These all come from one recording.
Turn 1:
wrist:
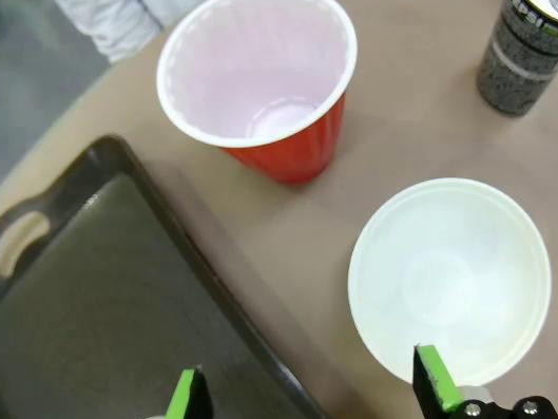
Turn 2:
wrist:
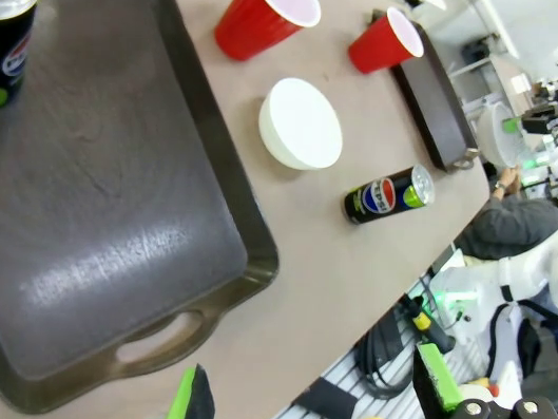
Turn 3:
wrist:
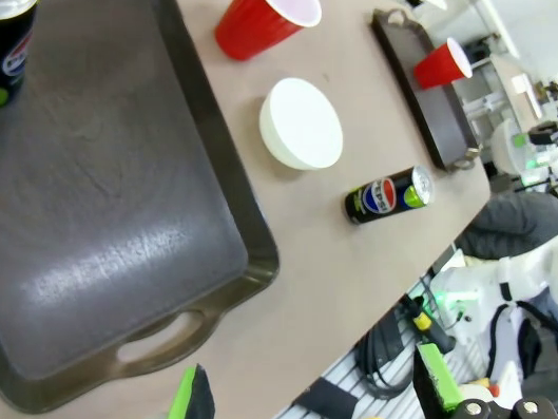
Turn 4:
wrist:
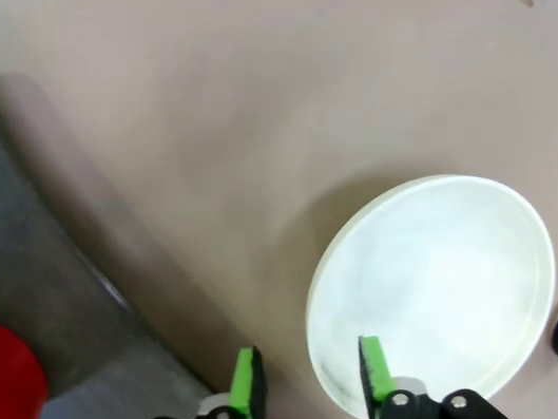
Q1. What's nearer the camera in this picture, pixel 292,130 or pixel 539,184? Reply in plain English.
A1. Of pixel 292,130 and pixel 539,184, the camera is closer to pixel 292,130.

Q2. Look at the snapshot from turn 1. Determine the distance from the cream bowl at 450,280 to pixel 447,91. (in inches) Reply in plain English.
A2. The estimated distance from pixel 447,91 to the cream bowl at 450,280 is 5.6 in.

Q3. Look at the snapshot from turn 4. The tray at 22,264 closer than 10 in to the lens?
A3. Yes

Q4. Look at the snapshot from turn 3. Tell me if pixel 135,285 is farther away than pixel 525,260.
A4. No

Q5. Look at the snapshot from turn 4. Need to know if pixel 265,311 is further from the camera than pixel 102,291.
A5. Yes

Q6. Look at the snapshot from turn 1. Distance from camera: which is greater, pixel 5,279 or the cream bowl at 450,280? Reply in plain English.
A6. Of pixel 5,279 and the cream bowl at 450,280, the one farther from the camera is pixel 5,279.

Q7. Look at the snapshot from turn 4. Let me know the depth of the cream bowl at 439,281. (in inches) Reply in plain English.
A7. Seen from the camera, the cream bowl at 439,281 lies at a depth of 6.3 in.

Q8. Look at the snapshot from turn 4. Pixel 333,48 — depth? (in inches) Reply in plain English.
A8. The camera sees pixel 333,48 at a depth of 6.0 in.

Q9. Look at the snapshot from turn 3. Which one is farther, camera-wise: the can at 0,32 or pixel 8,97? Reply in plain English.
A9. Comparing how far the can at 0,32 and pixel 8,97 are from the camera, the farther is pixel 8,97.

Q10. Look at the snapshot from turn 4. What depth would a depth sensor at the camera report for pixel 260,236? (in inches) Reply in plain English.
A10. The distance between the camera and pixel 260,236 comes out to 6.4 in.

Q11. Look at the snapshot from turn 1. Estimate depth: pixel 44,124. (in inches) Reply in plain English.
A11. The photo places pixel 44,124 at a depth of 53.3 in.

